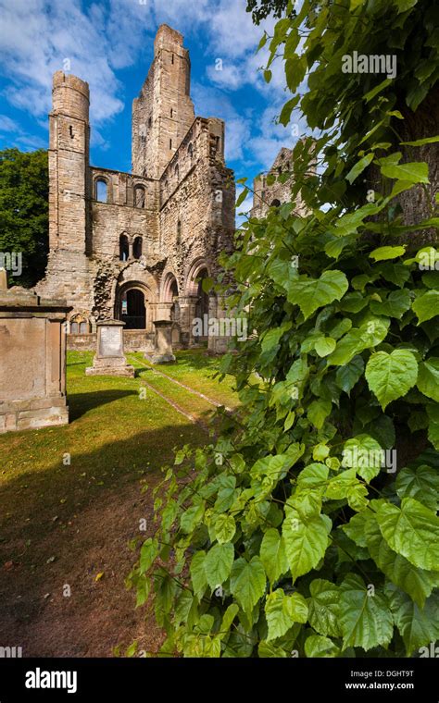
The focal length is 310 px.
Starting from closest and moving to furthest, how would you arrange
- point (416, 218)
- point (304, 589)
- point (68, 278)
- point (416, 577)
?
1. point (416, 577)
2. point (304, 589)
3. point (416, 218)
4. point (68, 278)

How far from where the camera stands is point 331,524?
0.84 m

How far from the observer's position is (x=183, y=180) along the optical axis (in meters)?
18.6

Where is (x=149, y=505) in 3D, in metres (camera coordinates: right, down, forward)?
(-0.76, 1.68, 3.37)

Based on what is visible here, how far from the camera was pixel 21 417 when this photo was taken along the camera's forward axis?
564 centimetres

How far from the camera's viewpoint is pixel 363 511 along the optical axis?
2.79 feet

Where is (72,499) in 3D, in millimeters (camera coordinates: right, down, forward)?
(-1653, 1674, 3486)

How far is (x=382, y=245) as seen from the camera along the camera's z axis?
1210mm

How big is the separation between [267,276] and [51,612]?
107 inches

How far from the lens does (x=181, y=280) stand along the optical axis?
19.0 metres

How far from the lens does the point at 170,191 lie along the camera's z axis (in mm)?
21922

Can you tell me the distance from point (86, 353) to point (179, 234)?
9529 mm

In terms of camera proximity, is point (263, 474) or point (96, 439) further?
point (96, 439)

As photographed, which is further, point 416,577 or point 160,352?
point 160,352

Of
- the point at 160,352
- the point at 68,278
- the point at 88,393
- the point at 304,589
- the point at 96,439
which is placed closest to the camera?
the point at 304,589

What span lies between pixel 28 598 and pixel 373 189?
3.46 m

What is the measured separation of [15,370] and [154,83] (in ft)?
98.0

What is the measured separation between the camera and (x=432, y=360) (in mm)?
871

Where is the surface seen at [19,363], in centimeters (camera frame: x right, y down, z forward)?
(-363, 21, 564)

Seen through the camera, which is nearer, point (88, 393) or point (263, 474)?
point (263, 474)

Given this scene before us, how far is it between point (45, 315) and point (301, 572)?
616cm

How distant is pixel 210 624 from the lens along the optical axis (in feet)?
3.68

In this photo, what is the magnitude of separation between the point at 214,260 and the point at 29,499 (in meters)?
13.2
